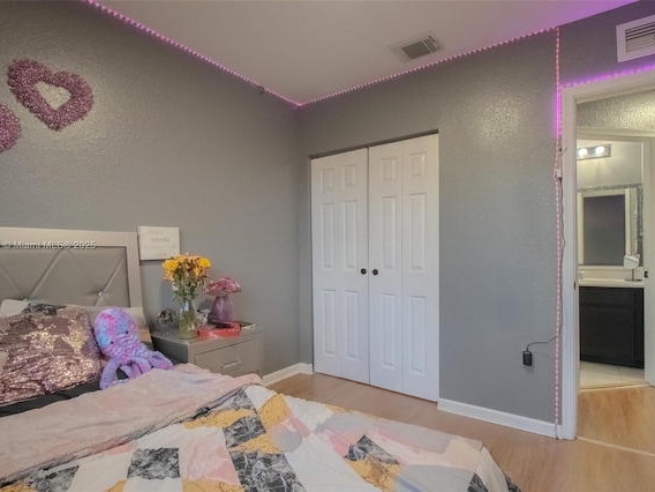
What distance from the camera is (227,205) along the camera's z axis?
2947 mm

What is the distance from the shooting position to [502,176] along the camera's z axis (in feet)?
8.49

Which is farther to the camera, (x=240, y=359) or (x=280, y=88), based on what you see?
(x=280, y=88)

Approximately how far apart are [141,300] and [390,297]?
1.91 meters

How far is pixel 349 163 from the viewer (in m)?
3.36

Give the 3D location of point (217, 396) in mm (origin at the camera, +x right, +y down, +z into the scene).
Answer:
(-422, 574, 1403)

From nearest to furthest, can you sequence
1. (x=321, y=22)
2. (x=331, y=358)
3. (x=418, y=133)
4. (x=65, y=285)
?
(x=65, y=285) < (x=321, y=22) < (x=418, y=133) < (x=331, y=358)

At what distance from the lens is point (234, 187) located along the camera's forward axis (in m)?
3.00

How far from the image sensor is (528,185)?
2497 mm

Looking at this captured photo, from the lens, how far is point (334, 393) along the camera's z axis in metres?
3.10

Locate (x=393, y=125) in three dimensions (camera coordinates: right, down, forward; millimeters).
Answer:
(540, -987, 3050)

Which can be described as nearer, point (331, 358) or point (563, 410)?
point (563, 410)

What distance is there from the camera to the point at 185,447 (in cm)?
109

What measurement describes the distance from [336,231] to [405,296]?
870 mm

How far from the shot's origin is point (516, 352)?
2.54 m

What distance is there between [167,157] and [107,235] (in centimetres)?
68

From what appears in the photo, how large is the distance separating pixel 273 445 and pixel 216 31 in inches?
94.2

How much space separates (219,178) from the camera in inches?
113

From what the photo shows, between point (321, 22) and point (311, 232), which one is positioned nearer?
point (321, 22)

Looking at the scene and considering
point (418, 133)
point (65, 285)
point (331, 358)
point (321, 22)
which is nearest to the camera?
point (65, 285)

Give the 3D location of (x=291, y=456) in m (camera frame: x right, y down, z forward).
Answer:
(-0.10, 0.60, 1.06)

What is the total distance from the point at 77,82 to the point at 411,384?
10.1ft

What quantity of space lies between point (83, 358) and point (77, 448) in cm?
61
